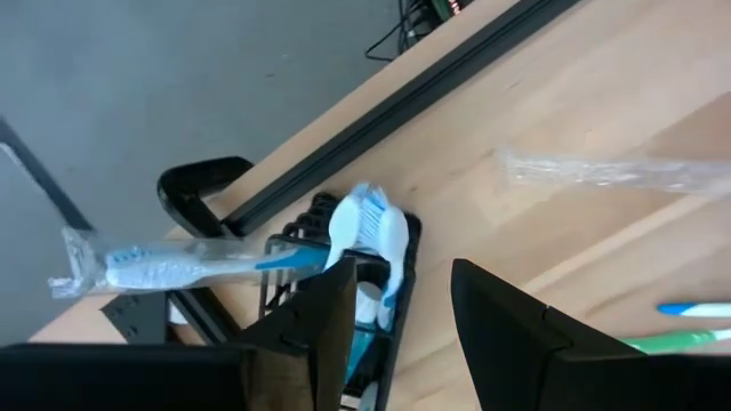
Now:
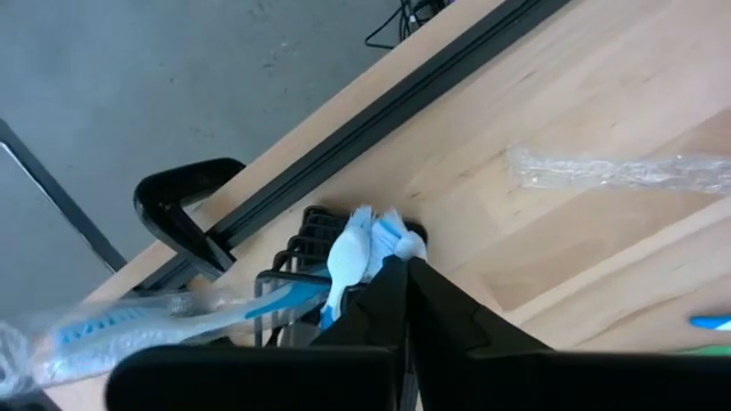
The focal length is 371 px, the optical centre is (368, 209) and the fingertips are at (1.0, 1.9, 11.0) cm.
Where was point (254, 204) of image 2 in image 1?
[264, 197]
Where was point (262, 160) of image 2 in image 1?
[272, 157]
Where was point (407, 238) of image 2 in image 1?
[390, 210]
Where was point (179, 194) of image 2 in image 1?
[197, 187]
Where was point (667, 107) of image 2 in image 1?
[634, 116]
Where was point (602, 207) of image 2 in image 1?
[579, 202]
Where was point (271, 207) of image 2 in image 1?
[279, 200]
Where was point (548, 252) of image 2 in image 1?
[533, 243]
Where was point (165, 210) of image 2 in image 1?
[185, 200]
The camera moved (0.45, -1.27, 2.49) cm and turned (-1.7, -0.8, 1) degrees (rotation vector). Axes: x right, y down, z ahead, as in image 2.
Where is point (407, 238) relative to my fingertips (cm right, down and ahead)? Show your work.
Match in image 1: (390, 210)
Lens distortion: small
Without the rotation = (390, 210) rotated by (1.7, 0.8, -1) degrees = (395, 199)
Disparity in y = 199 − 238 = -39 px
Pixels from centre = 199 − 209 = -10 px
Depth = (focal length × move down − pixels from centre × move ahead) ÷ disparity = (371 × (-1.27) − (-10) × 2.49) ÷ (-39) = (-471.17 − (-24.9)) ÷ (-39) = -446.27 ÷ (-39) = 11.4 cm
Right of the camera = (x − centre x) × depth ÷ focal length = (407 − 368) × 11.4 ÷ 371 = 1.2 cm
Down from the camera = (y − centre y) × depth ÷ focal length = (238 − 209) × 11.4 ÷ 371 = 0.9 cm
Offset = (right, down, depth) − fingertips = (1.2, 0.9, 11.4) − (1.0, 1.9, 11.0) = (0.2, -1.0, 0.4) cm
Would closing now pinch that exact spot? maybe
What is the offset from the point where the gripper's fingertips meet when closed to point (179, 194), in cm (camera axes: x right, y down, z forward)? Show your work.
Match in image 1: (197, 187)
Lens distortion: small
Without the rotation = (197, 187) rotated by (1.7, 0.8, -1) degrees = (202, 179)
Disparity in x = 202 − 179 = 23 px
Pixels from centre = 202 − 368 = -166 px
Depth = (focal length × move right − pixels from centre × move ahead) ÷ disparity = (371 × 0.45 − (-166) × 2.49) ÷ 23 = (166.95 − (-413.34)) ÷ 23 = 580.29 ÷ 23 = 25.2 cm
Right of the camera = (x − centre x) × depth ÷ focal length = (179 − 368) × 25.2 ÷ 371 = -12.8 cm
Down from the camera = (y − centre y) × depth ÷ focal length = (194 − 209) × 25.2 ÷ 371 = -1.0 cm
Offset = (right, down, depth) − fingertips = (-12.8, -1.0, 25.2) − (1.0, 1.9, 11.0) = (-13.8, -2.9, 14.2) cm
Would closing now pinch that exact spot? no
